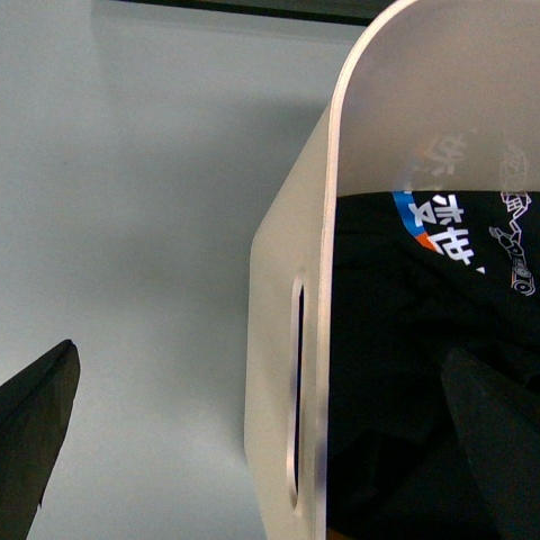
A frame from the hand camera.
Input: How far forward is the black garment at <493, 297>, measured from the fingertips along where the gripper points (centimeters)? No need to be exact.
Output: about 18 cm
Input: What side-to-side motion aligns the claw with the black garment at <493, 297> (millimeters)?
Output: right by 178 mm
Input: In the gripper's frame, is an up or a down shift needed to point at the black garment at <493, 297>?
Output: down
